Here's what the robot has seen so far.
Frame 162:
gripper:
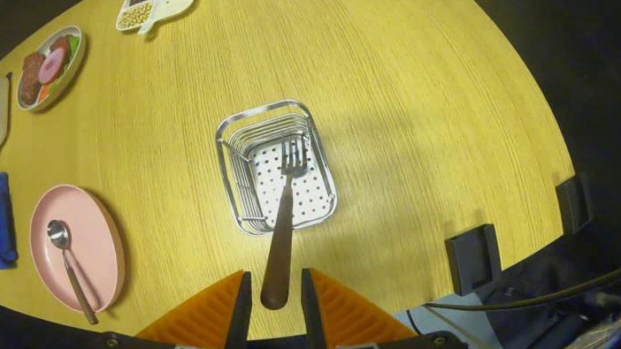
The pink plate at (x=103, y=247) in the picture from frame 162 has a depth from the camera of 28.6 cm.
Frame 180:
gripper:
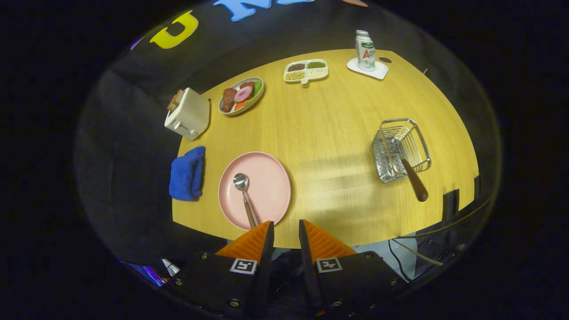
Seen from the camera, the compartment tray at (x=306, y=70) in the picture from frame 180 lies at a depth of 41.3 cm.
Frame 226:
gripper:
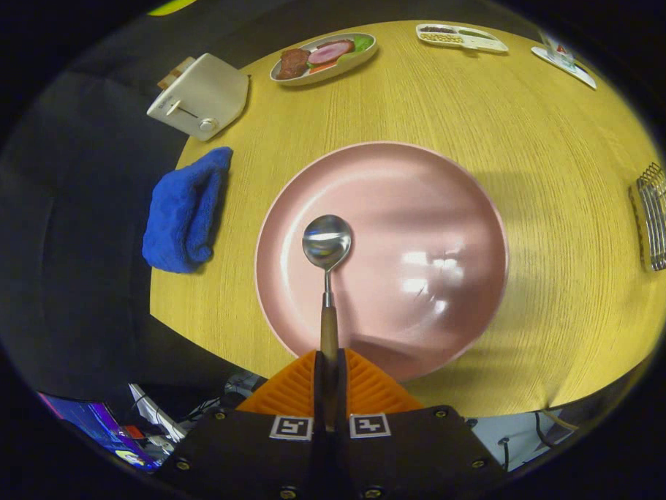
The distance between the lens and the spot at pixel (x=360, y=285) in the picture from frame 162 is 25.9 cm.
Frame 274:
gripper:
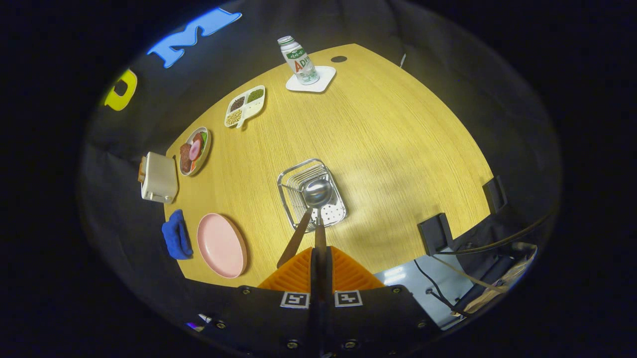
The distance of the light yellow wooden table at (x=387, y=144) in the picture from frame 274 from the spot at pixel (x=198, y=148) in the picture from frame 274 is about 57.5 cm.
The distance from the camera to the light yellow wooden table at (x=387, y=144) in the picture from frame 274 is 28.7 cm.
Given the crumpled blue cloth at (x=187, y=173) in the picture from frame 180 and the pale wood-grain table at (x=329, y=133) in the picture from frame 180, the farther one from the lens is the crumpled blue cloth.
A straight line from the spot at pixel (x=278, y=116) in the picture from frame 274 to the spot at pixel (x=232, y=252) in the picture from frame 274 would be 42.1 cm long.
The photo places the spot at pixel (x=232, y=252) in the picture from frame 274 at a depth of 33.1 cm.
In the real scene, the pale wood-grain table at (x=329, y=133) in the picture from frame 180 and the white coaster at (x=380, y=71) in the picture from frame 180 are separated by 36.7 cm, point to point.
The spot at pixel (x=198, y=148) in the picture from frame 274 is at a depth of 43.2 cm.
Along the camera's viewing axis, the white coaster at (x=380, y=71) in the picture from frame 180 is 31.9 cm out.
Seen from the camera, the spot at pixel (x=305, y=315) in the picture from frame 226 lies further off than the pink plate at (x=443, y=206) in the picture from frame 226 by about 3.7 cm.
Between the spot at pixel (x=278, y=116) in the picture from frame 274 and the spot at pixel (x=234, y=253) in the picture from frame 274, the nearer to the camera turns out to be the spot at pixel (x=234, y=253) in the picture from frame 274.
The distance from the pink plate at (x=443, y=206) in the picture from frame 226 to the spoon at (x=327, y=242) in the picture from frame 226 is 9.7 cm.
